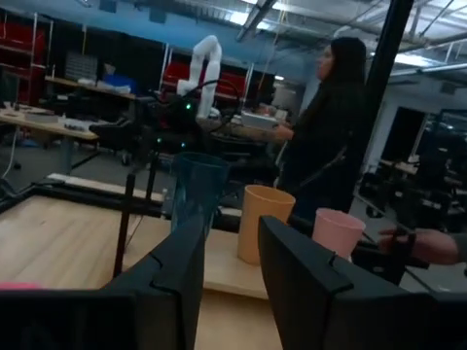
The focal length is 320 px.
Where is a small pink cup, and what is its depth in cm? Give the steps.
Position in the image: (339, 227)
Edge pixels: (315, 220), (357, 242)
Apparent size = √((357 - 315)² + (242 - 220)²) = 47 px
True size ≈ 7.4 cm
Depth = focal length × true size / apparent size = 320 × 7.4 / 47 = 50.4 cm
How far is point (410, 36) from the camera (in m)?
4.29
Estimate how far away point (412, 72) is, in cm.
445.7
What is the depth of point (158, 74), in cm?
453.2
